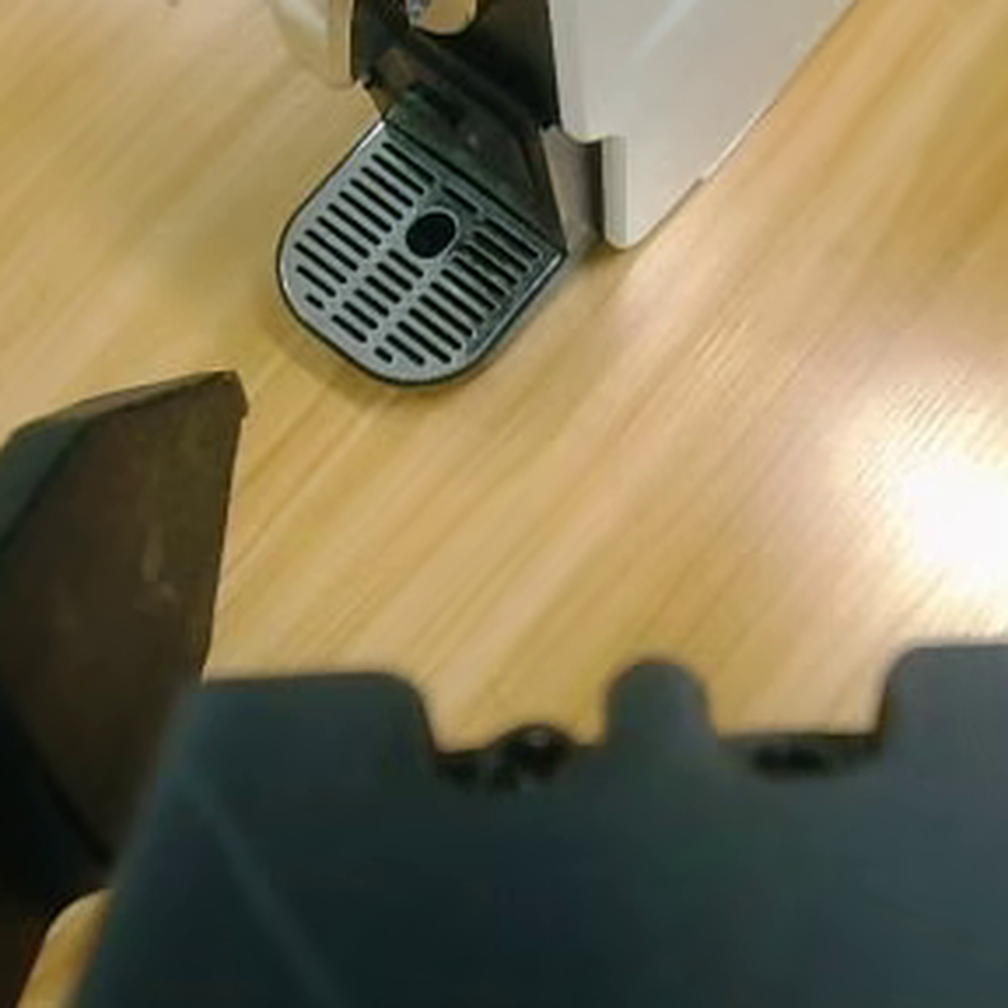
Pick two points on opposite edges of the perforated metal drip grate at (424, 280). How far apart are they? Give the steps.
Physical size ~ 8.3 cm
Endpoints: (315, 196), (501, 339)
Apparent size = sqrt((501 - 315)**2 + (339 - 196)**2) = 235 px
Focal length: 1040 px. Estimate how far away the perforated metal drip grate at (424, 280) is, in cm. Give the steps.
Distance from the camera = focal length * physical size / apparent size = 1040 * 8.3 / 235 = 36.7 cm
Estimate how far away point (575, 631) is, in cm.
36.0
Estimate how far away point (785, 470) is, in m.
0.37
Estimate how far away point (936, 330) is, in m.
0.39
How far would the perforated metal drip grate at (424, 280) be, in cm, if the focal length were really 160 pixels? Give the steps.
Distance from the camera = focal length * physical size / apparent size = 160 * 8.3 / 235 = 5.7 cm
